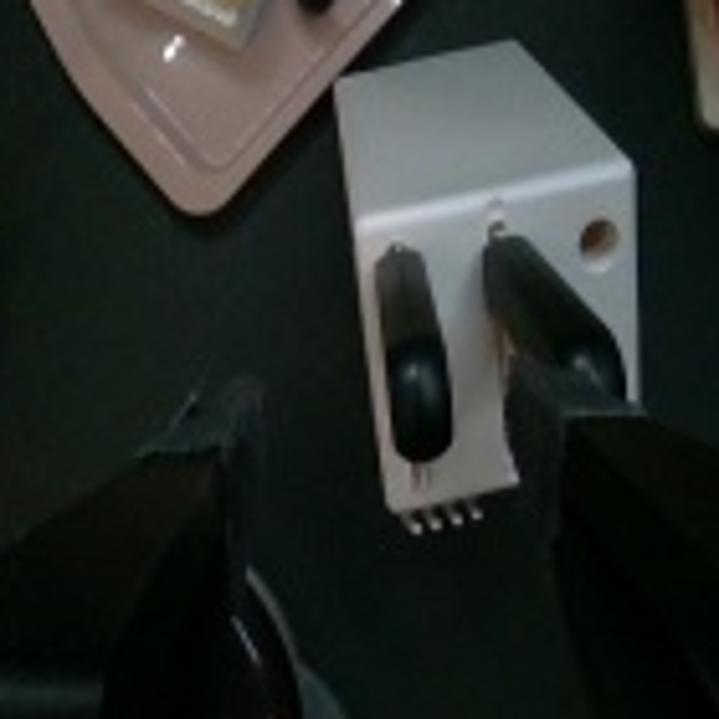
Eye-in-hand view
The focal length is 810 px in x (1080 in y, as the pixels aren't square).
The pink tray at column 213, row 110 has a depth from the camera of 14.1 in.
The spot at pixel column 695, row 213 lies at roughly 13.5 in from the camera.
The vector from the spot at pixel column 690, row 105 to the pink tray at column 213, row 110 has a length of 8.3 in.
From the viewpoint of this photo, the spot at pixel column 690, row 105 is 13.8 in away.
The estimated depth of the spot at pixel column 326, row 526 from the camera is 13.6 in.
